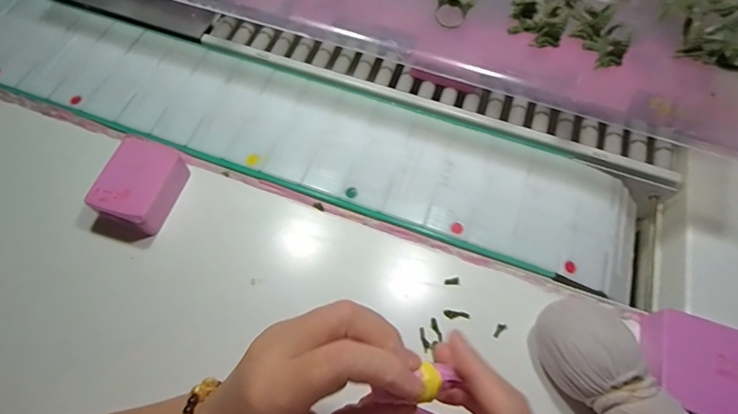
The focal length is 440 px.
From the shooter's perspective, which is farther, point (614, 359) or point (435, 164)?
point (435, 164)

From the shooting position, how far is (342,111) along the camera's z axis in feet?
1.39

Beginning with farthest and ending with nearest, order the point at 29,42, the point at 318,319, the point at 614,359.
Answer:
1. the point at 29,42
2. the point at 614,359
3. the point at 318,319

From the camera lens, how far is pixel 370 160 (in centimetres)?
40.2

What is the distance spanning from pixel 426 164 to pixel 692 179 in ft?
0.82

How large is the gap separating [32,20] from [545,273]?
0.57 meters

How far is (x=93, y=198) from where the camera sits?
0.34m

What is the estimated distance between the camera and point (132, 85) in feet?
1.40

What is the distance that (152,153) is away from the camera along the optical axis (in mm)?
361

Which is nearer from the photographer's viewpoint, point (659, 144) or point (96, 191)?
point (96, 191)

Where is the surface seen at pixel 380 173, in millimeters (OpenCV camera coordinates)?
(10, -31, 397)

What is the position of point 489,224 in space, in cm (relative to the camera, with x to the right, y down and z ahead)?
(10.3, 1.5, 38.7)

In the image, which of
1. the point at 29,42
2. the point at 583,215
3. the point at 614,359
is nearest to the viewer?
the point at 614,359

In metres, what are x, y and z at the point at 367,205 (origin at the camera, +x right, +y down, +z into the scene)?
(-0.002, -0.002, 0.386)

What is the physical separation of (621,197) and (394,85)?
0.783 ft

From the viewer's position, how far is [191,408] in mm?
251

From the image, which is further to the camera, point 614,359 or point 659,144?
point 659,144

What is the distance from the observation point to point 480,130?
16.77 inches

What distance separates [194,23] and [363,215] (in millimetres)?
309

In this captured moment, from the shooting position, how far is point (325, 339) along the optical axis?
0.22 m

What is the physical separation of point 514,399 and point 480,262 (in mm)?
168

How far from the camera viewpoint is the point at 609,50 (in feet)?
1.10

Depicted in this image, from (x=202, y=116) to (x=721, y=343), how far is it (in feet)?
1.51
